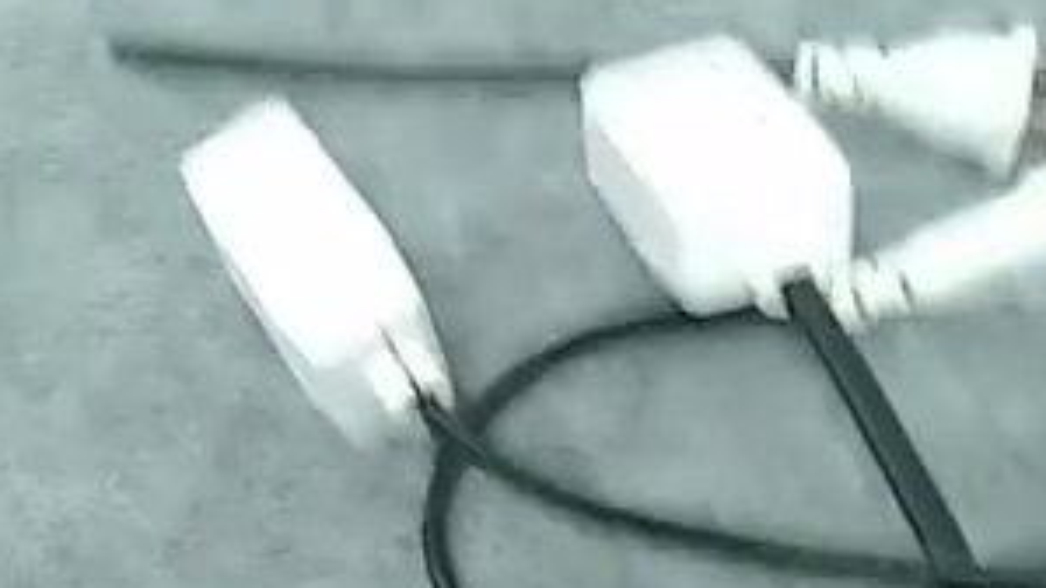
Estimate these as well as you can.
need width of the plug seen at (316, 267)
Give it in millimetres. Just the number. 24
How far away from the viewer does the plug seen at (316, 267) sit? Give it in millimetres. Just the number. 244
